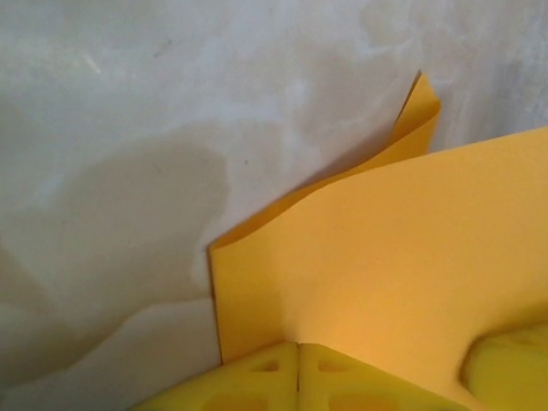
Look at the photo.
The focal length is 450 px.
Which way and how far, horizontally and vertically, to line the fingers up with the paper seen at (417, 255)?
2.6 cm right / 1.7 cm up
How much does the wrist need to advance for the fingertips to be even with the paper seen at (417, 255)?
1.6 cm
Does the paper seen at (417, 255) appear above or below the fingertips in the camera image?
above
